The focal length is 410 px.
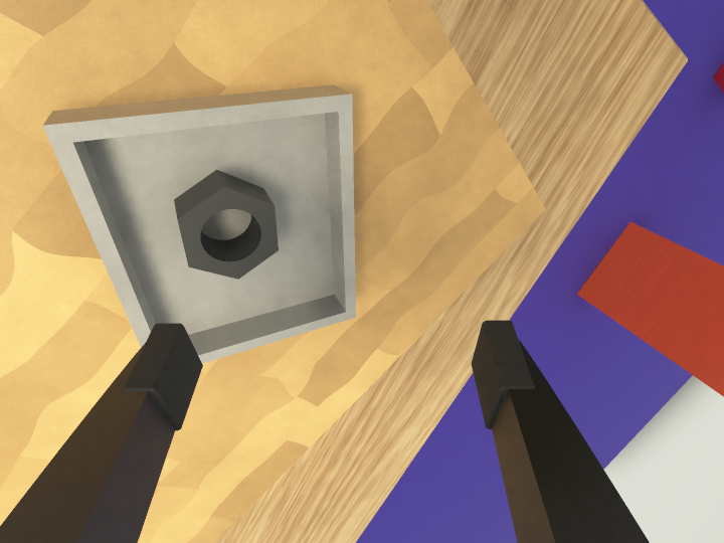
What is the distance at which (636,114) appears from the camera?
27.3 centimetres

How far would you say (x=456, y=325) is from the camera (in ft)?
1.030

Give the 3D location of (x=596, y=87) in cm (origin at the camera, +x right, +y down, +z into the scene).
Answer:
(14.1, -11.1, 24.6)

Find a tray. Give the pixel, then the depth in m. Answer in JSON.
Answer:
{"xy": [172, 163], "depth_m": 0.167}

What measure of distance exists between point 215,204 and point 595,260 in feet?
7.003

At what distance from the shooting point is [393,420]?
13.75 inches

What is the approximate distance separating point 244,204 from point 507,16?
15.6cm

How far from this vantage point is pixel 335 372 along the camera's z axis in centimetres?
28.3

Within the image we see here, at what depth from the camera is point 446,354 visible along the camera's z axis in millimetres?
330

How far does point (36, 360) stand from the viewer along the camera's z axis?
190 millimetres

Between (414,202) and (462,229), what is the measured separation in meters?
0.045

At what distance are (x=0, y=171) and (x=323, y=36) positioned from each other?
13.1 centimetres

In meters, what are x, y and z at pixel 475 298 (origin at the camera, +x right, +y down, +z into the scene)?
(0.085, 0.020, 0.306)

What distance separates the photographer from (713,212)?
218.1 centimetres

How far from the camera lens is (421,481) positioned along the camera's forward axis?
243.7 cm

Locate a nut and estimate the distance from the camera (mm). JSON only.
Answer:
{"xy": [235, 248], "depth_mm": 188}

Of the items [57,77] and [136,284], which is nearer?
[57,77]

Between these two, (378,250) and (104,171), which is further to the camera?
(378,250)

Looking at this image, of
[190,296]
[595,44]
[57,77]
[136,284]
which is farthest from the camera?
[595,44]
